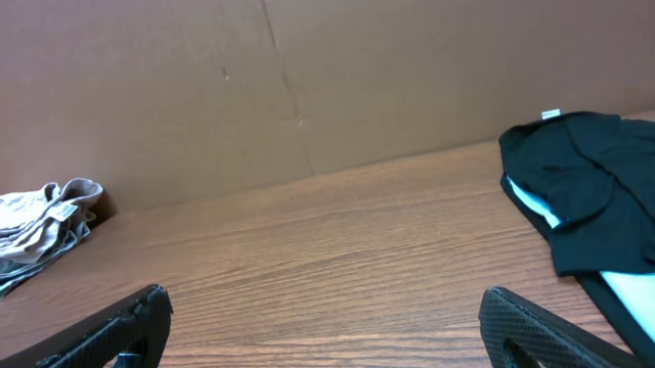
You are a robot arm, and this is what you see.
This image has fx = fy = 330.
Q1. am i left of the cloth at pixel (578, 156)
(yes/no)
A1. Yes.

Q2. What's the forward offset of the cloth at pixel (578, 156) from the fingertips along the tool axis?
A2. About 30.6 centimetres along the axis.

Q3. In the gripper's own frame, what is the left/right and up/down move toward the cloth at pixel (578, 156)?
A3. It's 30.6 centimetres to the right and 6.6 centimetres down in the gripper's frame.

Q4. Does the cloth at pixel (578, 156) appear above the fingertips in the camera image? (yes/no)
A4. Yes.

